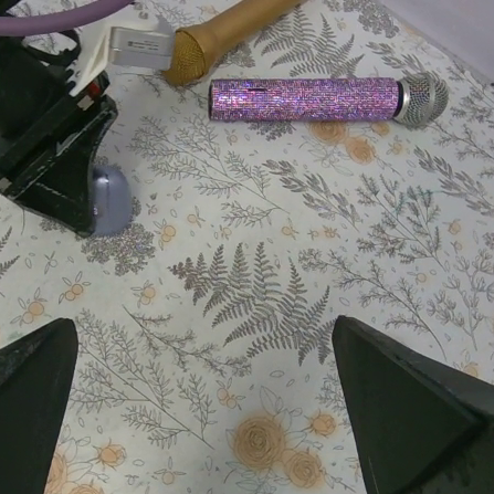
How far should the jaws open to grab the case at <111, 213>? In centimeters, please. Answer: The case at <111, 213>: about 3.1 centimetres.
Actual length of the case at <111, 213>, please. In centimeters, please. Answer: Estimated 6.0 centimetres.
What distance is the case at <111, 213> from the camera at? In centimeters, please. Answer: The camera is 39.6 centimetres from the case at <111, 213>.
